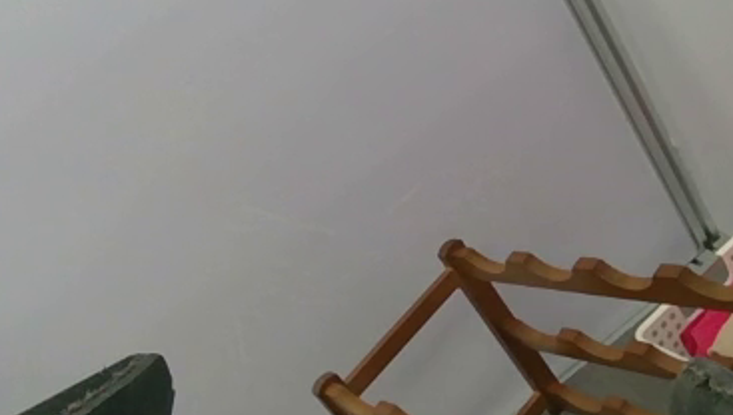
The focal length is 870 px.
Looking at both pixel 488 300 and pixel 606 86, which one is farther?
pixel 606 86

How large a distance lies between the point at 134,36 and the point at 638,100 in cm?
60.7

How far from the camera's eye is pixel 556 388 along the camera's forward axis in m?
1.02

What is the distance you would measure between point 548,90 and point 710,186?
0.25 meters

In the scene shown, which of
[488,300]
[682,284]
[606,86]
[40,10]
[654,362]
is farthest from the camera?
[606,86]

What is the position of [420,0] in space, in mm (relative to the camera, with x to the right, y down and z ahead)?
(64, -236, 1006)

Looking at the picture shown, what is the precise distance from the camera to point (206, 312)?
1.03 metres

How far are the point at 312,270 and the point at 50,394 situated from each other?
33.0 centimetres

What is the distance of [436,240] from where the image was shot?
1.08 meters

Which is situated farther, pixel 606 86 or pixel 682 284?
pixel 606 86

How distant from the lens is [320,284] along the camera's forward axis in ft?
3.46

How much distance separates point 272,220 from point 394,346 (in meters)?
0.22

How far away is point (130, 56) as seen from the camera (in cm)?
94.1

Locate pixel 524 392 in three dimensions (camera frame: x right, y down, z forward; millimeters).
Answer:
(219, 255, 1167)

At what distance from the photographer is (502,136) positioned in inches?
42.18

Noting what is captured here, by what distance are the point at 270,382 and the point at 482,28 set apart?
1.640 feet

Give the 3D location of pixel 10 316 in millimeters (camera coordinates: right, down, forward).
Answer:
(-388, 121, 973)

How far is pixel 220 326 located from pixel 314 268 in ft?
0.43

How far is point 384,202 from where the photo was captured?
105.2 cm

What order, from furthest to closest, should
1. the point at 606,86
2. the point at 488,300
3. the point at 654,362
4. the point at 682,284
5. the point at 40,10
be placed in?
the point at 606,86 > the point at 488,300 > the point at 40,10 > the point at 654,362 > the point at 682,284

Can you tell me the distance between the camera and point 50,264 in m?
0.97

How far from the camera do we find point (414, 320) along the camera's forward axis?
0.92 m

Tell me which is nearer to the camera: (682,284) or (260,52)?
(682,284)
